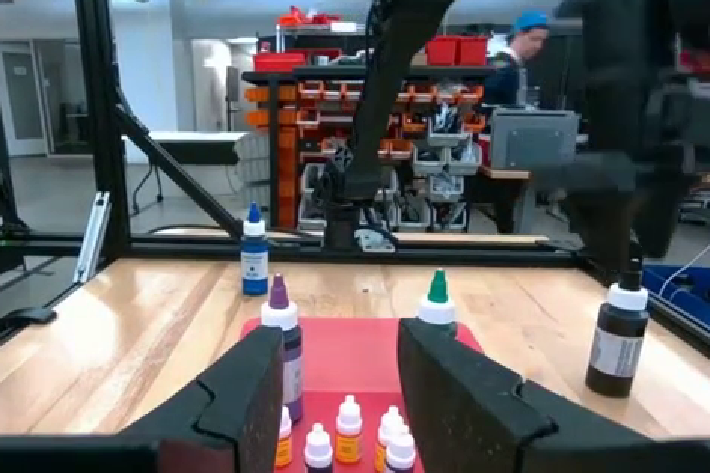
1. What's the spacing between the jaw tips and the tray located at 330,366 in cm?
about 32.6 centimeters
